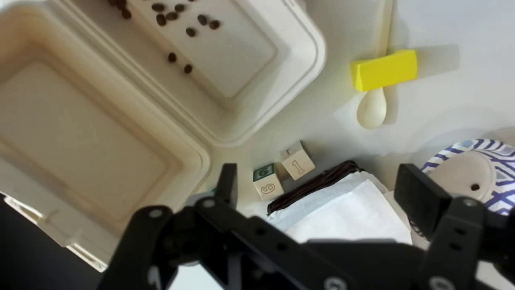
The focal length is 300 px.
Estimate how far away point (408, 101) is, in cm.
35.2
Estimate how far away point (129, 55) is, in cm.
29.4
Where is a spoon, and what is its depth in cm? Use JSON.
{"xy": [372, 110], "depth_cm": 35.0}
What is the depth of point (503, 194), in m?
0.379
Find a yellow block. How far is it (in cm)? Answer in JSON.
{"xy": [384, 70], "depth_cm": 31.0}
